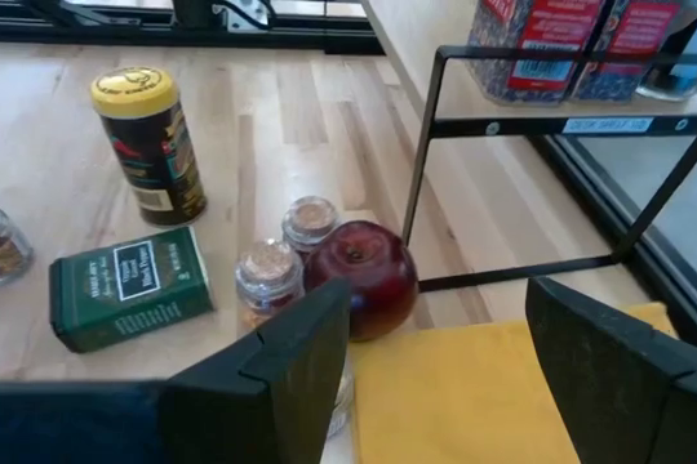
As viewed by the camera, the yellow-lidded jar at (136, 101) sits, relative to the gripper fingers, on the left.
Horizontal direction the red apple at (363, 253) must be moved in the image to align with the gripper: right.
In the camera's frame, moving the yellow board at (457, 406) to where the yellow-lidded jar at (136, 101) is takes 19.5 centimetres to the left, 18.5 centimetres up and 0.2 centimetres forward.
The way the red apple at (363, 253) must go, vertically in the frame, to land at the yellow board at (457, 406) is down.
